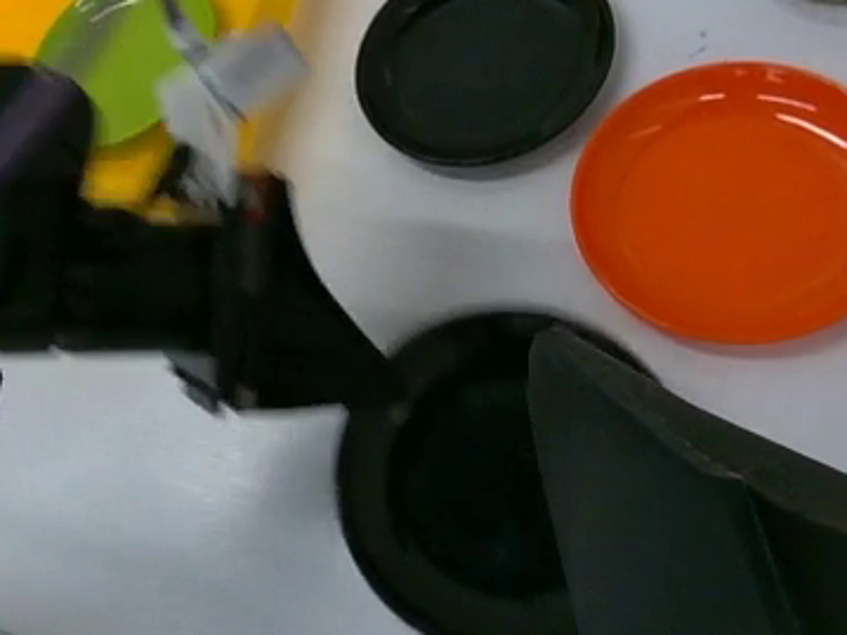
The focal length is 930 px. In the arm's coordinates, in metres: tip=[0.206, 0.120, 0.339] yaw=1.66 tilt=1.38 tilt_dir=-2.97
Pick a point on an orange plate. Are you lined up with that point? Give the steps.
Orange plate: pixel (742, 194)
Spot straight below the gripper: (576, 588)
Error right in the picture ≈ 0.104 m
Error up in the picture ≈ 0.177 m
Picture right, in the arm's axes = (cos(yaw), sin(yaw)) = (cos(1.66), sin(1.66)) = (-0.089, 0.996)
Picture up, in the arm's axes = (-sin(yaw), cos(yaw)) = (-0.996, -0.089)
Move = error right × picture right + error up × picture up = 0.104 × (-0.089, 0.996) + 0.177 × (-0.996, -0.089) = (-0.186, 0.088) m
Target = tip + move = (0.206, 0.120) + (-0.186, 0.088) = (0.020, 0.208) m
Length of the move = √((-0.186)² + 0.088²) = 0.206 m
Lined up (within 0.02 m)? 0.206 ≥ 0.02, so no
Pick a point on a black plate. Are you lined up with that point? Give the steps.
Black plate: pixel (487, 57)
Spot straight below the gripper: (576, 588)
Error right in the picture ≈ -0.011 m
Error up in the picture ≈ 0.292 m
Picture right, in the arm's axes = (cos(yaw), sin(yaw)) = (cos(1.66), sin(1.66)) = (-0.089, 0.996)
Picture up, in the arm's axes = (-sin(yaw), cos(yaw)) = (-0.996, -0.089)
Move = error right × picture right + error up × picture up = -0.011 × (-0.089, 0.996) + 0.292 × (-0.996, -0.089) = (-0.290, -0.037) m
Target = tip + move = (0.206, 0.120) + (-0.290, -0.037) = (-0.084, 0.083) m
Length of the move = √((-0.290)² + (-0.037)²) = 0.292 m
Lined up (within 0.02 m)? 0.292 ≥ 0.02, so no
